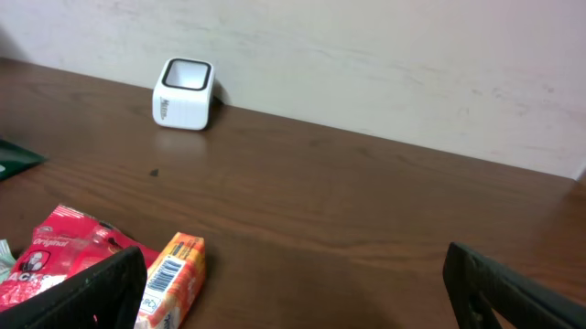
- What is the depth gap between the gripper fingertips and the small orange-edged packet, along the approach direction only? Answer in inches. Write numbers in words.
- Four inches
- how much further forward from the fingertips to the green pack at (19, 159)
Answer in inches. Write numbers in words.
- Ten inches
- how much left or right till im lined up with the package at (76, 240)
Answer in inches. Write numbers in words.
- Left: seven inches
